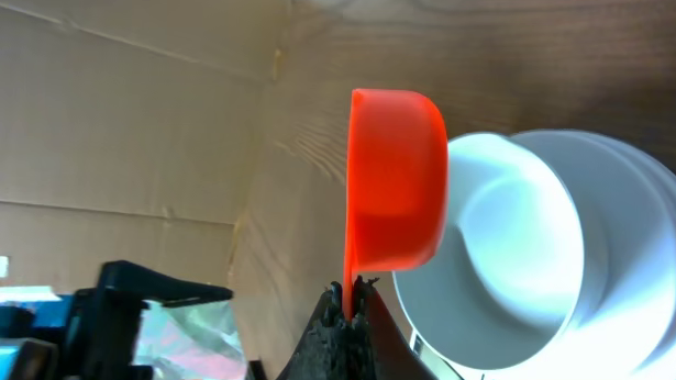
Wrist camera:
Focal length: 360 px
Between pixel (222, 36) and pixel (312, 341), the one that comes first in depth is pixel (312, 341).
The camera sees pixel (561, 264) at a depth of 0.180m.
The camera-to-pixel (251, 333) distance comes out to 0.740m.
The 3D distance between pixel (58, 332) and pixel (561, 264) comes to 0.297m.
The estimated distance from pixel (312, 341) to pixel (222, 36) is 0.876m.
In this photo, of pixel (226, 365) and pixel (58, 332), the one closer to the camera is pixel (58, 332).
